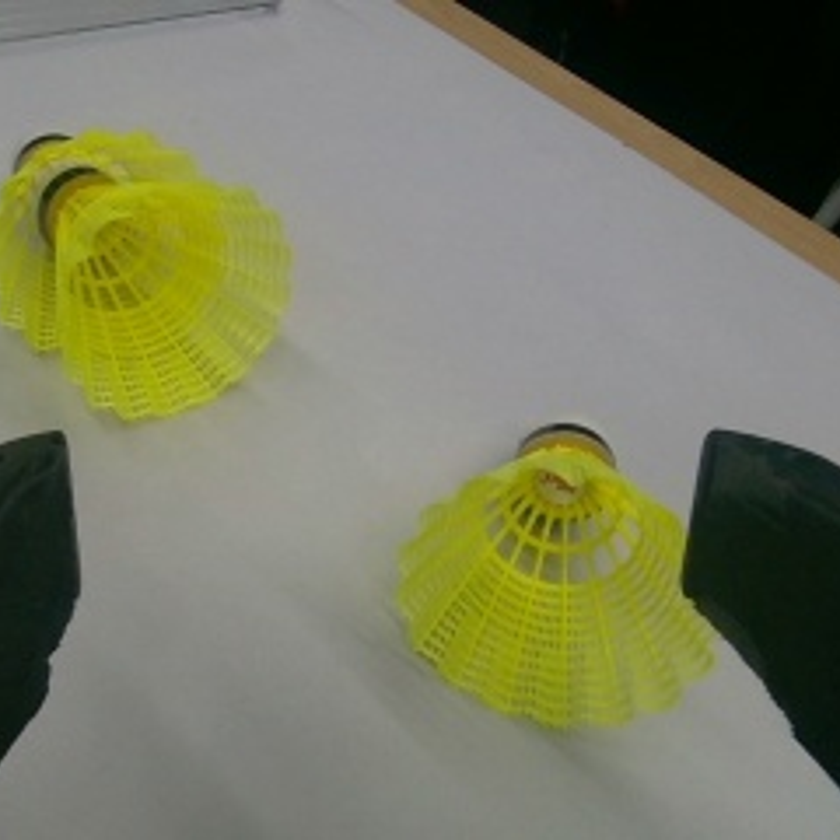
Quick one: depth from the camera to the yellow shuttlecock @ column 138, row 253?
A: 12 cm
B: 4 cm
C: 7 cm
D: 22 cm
D

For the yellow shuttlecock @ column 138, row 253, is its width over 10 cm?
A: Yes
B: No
B

